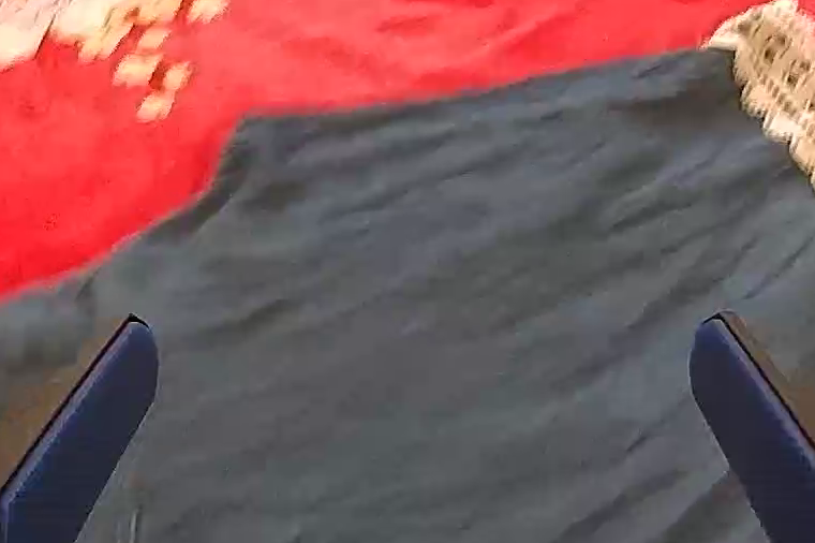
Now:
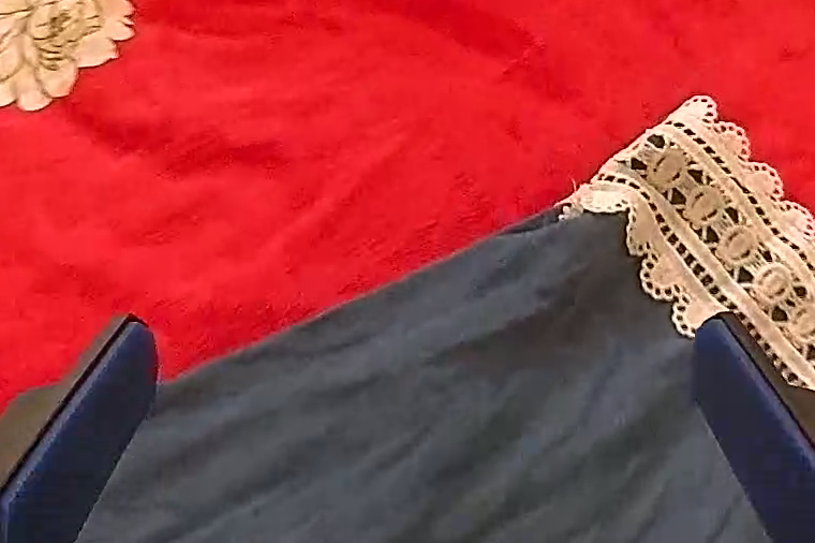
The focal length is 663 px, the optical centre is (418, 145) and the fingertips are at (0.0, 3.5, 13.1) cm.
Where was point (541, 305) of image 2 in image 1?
[679, 89]
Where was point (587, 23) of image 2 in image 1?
out of view
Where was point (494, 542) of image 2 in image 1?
[642, 229]
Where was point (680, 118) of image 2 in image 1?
[772, 6]
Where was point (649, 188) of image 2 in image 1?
[749, 43]
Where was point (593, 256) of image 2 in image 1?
[711, 71]
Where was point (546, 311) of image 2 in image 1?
[682, 94]
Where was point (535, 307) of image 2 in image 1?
[675, 90]
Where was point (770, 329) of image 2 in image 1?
out of view
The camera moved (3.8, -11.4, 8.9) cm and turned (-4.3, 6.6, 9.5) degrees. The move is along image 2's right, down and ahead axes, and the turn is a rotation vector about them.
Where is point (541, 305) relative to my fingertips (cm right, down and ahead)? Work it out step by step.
Same point in image 1: (679, 89)
Lens distortion: small
With the camera's turn undone = (679, 89) rotated by (4.3, -6.6, -9.5) degrees = (581, 6)
Parallax in y = 6 - 305 = -299 px
Pixels from centre = 6 - 145 = -139 px
Depth = (focal length * move down - pixels from centre * move ahead) / parallax = (663 * (-11.4) - (-139) * 8.9) / (-299) = (-7558.2 - (-1237.1)) / (-299) = -6321.1 / (-299) = 21.1 cm
Right of the camera ~ 4.0 cm
Down from the camera ~ 5.3 cm
From the fingertips = (right, down, depth) - fingertips = (4.0, 5.3, 21.1) - (0.0, 3.5, 13.1) = (4.0, 1.8, 8.0) cm
Would closing now pinch that exact spot? no
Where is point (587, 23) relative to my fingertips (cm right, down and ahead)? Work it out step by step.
Same point in image 1: out of view, so can't triangulate
Depth by eye ~ 29.8 cm
Right of the camera ~ 7.9 cm
Down from the camera ~ -5.7 cm
From the fingertips = (right, down, depth) - fingertips = (7.9, -5.7, 29.8) - (0.0, 3.5, 13.1) = (7.9, -9.2, 16.7) cm
Would closing now pinch that exact spot? no
